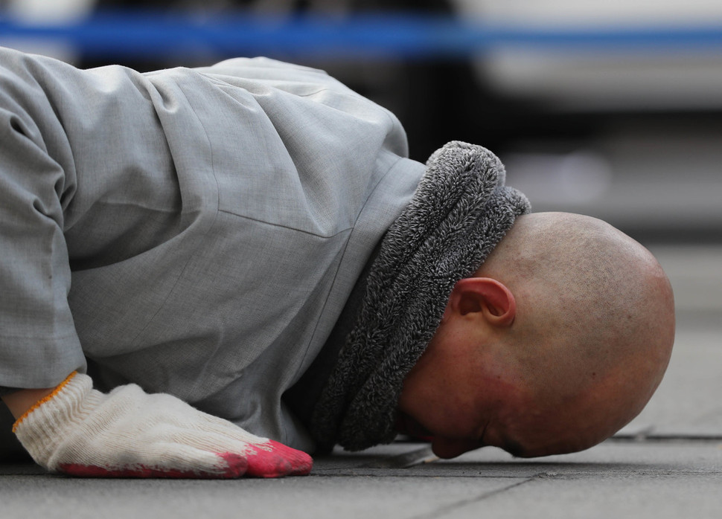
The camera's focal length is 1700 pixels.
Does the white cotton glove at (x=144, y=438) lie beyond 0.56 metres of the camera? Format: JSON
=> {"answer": true}
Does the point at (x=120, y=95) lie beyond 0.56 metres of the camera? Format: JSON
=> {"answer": true}
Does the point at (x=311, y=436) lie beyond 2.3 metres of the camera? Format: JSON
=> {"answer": false}
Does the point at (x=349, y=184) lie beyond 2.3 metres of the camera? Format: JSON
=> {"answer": false}
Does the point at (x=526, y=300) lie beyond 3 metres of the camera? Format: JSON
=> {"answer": false}
